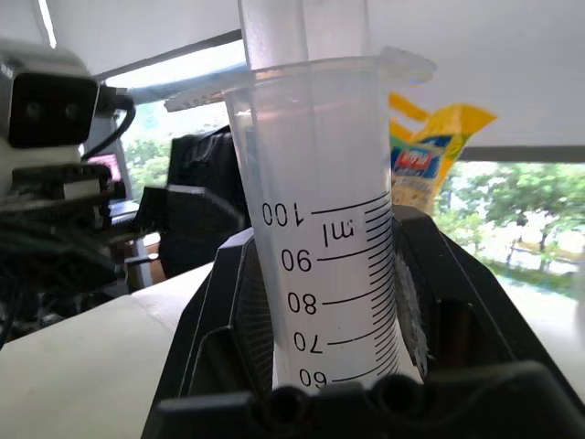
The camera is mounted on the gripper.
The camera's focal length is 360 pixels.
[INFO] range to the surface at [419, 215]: 8.4 cm
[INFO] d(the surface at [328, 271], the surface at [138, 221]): 14.7 cm
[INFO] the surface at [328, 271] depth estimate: 7.6 cm
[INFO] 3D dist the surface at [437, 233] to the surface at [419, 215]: 0.9 cm
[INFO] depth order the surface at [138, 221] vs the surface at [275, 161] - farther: The surface at [138, 221]
